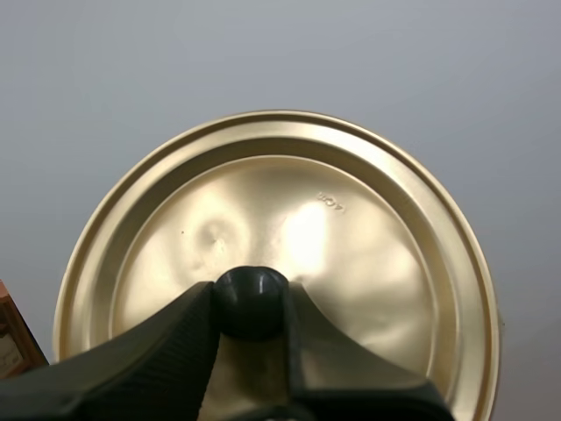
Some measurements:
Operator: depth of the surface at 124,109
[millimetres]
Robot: About 431 millimetres.
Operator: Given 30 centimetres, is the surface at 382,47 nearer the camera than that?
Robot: No.
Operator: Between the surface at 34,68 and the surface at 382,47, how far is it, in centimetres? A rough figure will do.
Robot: About 43 centimetres.
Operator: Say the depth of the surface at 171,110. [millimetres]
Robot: About 431 millimetres.
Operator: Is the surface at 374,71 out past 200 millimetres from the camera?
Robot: Yes.
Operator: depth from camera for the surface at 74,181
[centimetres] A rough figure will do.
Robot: About 45 centimetres.
